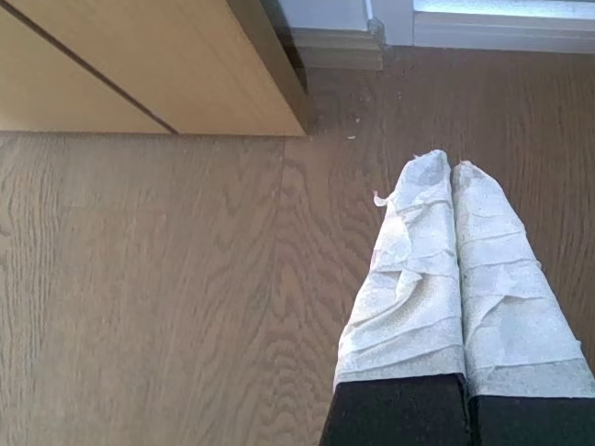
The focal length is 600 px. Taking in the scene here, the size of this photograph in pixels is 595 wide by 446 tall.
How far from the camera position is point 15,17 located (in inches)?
18.33

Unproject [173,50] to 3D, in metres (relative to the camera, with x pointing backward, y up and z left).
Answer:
(-0.500, 0.140, 0.098)

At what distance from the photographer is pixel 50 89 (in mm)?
617

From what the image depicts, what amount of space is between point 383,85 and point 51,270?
18.01 inches

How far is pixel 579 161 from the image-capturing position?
67.9cm

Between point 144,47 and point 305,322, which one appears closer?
point 144,47

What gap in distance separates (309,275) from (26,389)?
0.35m

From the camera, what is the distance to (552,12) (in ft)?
2.11

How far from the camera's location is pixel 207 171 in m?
0.75

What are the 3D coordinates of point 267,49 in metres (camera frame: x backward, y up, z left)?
(-0.527, 0.152, 0.024)

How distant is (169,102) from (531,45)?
0.43m

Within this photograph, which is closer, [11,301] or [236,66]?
[236,66]

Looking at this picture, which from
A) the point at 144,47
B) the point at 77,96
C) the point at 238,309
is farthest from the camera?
the point at 238,309

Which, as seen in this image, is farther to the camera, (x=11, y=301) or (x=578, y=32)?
(x=11, y=301)

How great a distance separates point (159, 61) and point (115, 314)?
1.123ft

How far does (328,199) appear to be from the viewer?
723mm

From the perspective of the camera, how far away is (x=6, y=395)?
2.462ft

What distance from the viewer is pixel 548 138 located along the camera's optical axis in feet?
2.26

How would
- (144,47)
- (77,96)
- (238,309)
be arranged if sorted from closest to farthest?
(144,47) < (77,96) < (238,309)

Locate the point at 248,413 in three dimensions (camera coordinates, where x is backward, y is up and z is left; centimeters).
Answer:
(-70.1, -21.6, 5.2)

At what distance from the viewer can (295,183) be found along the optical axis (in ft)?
2.40

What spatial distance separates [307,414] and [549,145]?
0.43m

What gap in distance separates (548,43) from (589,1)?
0.07m
